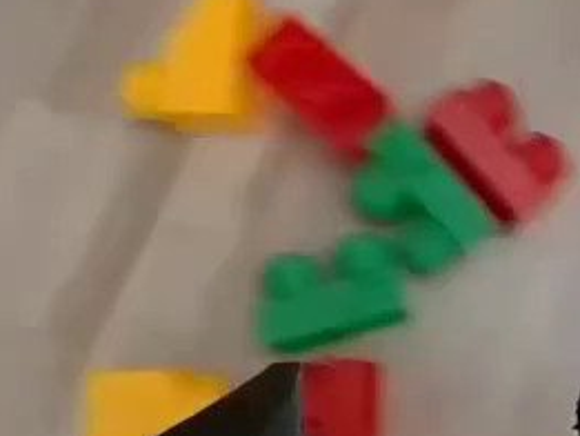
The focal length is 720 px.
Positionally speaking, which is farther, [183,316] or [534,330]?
[183,316]

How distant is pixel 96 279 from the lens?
350mm

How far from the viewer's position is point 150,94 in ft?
1.10

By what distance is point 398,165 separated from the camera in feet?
0.99

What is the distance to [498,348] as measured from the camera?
308mm

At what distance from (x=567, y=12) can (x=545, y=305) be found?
0.14m

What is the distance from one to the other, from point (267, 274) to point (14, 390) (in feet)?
0.44

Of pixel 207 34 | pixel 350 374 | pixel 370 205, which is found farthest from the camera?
pixel 207 34

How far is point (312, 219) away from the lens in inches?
13.25

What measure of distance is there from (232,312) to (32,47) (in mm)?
170

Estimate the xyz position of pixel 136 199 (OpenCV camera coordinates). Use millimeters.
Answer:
(-72, -8, 355)

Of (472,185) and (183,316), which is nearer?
(472,185)

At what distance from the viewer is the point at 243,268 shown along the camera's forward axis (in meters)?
0.34

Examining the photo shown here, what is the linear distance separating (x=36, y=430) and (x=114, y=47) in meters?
0.19

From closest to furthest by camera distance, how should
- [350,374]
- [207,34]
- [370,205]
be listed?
[350,374] → [370,205] → [207,34]

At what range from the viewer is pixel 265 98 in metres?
0.35

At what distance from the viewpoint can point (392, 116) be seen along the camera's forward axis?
1.003 feet

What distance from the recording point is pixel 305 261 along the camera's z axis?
310 mm

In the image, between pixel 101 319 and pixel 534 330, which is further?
pixel 101 319

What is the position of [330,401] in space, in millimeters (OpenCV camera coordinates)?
(17, 75, 288)

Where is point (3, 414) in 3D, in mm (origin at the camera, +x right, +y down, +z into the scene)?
(-132, 92, 344)

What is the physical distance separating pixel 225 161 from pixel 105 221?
6.4cm

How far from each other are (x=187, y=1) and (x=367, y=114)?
12.5 cm
